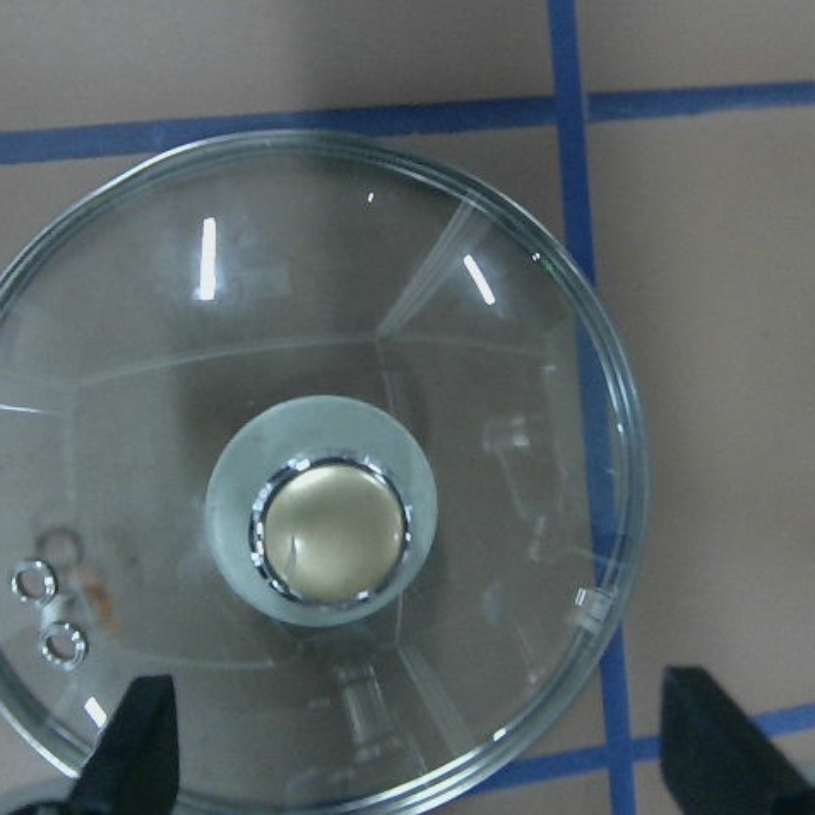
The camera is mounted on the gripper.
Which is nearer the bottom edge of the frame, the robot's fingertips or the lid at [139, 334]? The robot's fingertips are nearer the bottom of the frame than the lid at [139, 334].
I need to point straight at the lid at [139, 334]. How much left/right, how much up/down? Shift 0.083 m left and 0.070 m up.
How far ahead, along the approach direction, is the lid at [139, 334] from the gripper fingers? 0.111 m along the approach axis.
